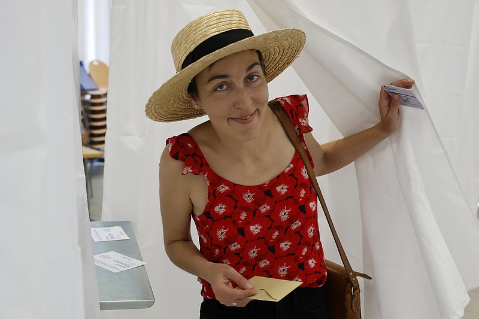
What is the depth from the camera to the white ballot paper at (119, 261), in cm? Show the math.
Edges: (94, 256), (145, 263)
Actual span across the line of sight: about 15.7 cm
Span in the image = sqrt((145 - 94)^2 + (263 - 256)^2) = 51 px
Focal length: about 550 px
Depth = focal length * actual span / span in the image = 550 * 15.7 / 51 = 169.3 cm
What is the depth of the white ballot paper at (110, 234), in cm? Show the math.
Edges: (91, 235), (125, 232)
Actual span across the line of sight: about 11.8 cm
Span in the image = sqrt((125 - 91)^2 + (235 - 232)^2) = 34 px
Depth = focal length * actual span / span in the image = 550 * 11.8 / 34 = 190.9 cm
